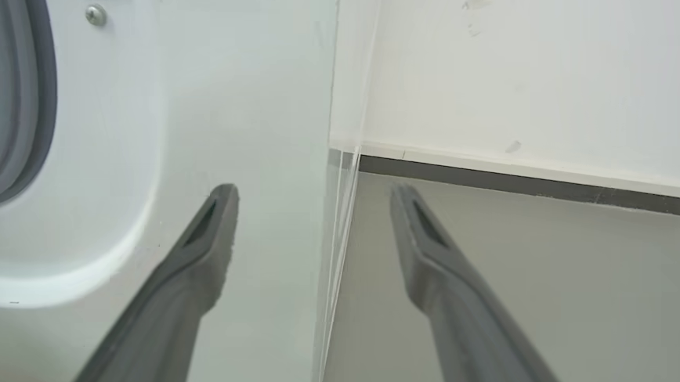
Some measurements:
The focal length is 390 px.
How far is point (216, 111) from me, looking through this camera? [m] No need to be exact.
about 0.15 m

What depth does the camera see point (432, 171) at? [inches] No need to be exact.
about 34 in

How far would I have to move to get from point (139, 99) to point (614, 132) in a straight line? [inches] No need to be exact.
about 33 in

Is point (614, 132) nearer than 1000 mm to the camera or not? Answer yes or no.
yes

